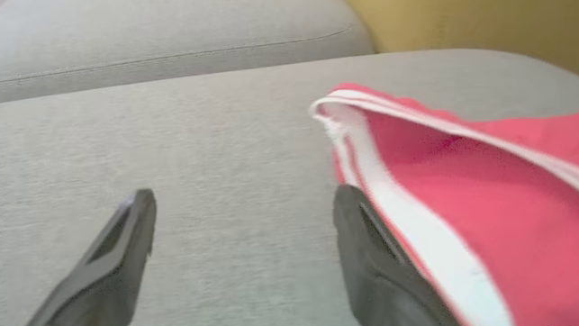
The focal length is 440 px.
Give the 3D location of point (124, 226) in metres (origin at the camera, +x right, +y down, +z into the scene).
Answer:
(-0.035, 0.014, 0.091)

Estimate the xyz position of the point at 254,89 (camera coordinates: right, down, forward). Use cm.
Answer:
(-2.7, -5.6, 34.1)

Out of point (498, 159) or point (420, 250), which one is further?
point (498, 159)

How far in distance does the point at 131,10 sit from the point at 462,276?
0.54 m

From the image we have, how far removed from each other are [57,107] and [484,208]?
0.990 ft

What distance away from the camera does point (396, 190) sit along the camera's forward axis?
0.17 meters

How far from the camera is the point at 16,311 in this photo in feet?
0.55

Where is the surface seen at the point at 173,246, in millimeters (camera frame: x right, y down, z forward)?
(-53, 38, 198)

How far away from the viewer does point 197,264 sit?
0.19 metres

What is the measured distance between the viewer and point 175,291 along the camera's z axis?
179 mm

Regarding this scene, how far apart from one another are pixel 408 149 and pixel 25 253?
0.17m

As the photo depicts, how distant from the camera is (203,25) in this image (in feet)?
1.74

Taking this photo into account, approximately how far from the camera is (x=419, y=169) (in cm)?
17.7

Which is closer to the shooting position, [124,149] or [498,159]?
[498,159]

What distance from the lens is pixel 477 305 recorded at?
0.13 m

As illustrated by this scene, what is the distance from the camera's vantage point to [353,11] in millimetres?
616

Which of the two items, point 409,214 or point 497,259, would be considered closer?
point 497,259

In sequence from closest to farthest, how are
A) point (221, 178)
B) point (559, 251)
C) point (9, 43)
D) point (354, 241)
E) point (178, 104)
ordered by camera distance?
point (354, 241) → point (559, 251) → point (221, 178) → point (178, 104) → point (9, 43)

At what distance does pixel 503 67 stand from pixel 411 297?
14.00 inches

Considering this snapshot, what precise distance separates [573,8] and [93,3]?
0.58 meters

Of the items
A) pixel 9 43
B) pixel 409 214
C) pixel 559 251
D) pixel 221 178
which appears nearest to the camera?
pixel 559 251

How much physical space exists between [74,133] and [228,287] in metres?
0.17

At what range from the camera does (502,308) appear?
0.426 ft
